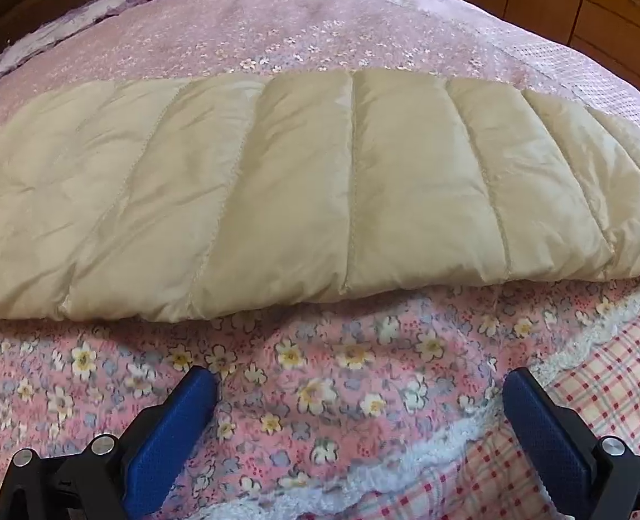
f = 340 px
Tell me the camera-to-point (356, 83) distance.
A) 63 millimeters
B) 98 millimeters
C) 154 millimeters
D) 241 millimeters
C
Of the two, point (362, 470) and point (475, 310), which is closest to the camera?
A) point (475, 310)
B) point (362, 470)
B
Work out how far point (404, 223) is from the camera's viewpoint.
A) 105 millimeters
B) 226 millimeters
A
